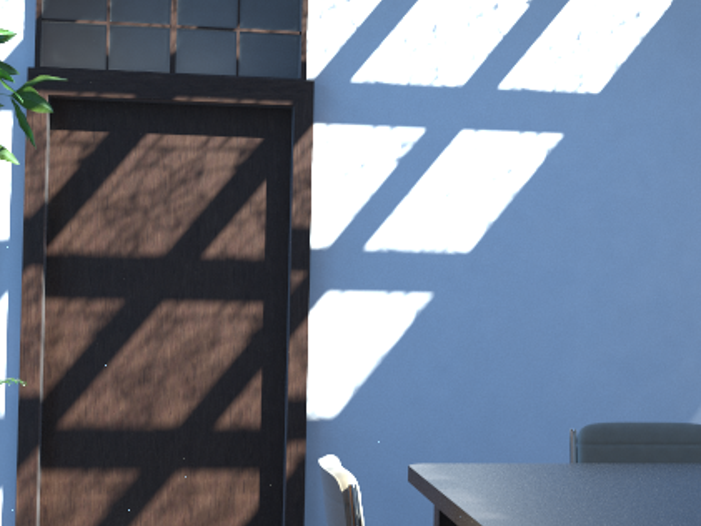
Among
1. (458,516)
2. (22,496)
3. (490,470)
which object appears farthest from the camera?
(22,496)

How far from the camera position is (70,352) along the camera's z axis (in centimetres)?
748

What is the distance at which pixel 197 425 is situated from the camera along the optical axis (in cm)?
754

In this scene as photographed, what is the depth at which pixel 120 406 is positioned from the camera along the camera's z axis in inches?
295

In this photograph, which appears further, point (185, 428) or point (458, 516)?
point (185, 428)

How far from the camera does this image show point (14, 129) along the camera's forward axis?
24.3 feet

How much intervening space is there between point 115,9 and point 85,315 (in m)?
1.53

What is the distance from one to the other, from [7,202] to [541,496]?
4112 mm

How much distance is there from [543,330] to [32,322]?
8.46 ft

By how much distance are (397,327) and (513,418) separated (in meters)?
0.78

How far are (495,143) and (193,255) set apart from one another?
1656mm

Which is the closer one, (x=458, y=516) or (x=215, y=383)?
(x=458, y=516)

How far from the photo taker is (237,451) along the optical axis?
7563mm

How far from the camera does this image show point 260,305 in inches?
299

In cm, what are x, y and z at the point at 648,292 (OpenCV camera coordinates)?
(158, 16, 774)

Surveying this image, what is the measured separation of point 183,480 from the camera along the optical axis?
24.7 ft

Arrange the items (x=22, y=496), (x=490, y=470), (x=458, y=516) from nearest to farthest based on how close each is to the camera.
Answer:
(x=458, y=516), (x=490, y=470), (x=22, y=496)

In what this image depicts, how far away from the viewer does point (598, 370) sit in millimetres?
7709

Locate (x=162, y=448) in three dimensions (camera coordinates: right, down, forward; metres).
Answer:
(-0.94, 0.93, 7.52)

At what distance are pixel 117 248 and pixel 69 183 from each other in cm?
40

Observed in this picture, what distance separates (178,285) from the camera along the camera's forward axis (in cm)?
754

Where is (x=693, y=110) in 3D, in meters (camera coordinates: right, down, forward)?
(1.84, -0.82, 7.79)
